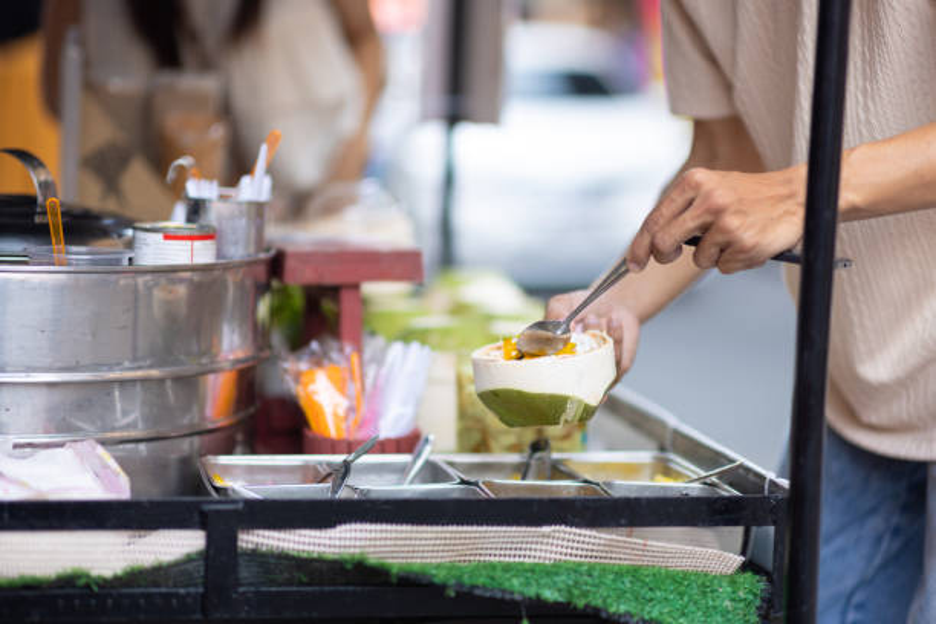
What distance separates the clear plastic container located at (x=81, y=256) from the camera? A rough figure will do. 65 in.
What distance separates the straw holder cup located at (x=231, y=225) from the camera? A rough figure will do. 72 in.
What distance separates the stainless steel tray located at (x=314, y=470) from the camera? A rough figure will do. 69 in.
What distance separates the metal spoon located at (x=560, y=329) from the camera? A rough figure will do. 65 in.
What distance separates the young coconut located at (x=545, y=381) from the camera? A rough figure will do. 62 in.
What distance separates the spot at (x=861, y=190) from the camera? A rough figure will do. 59 in.
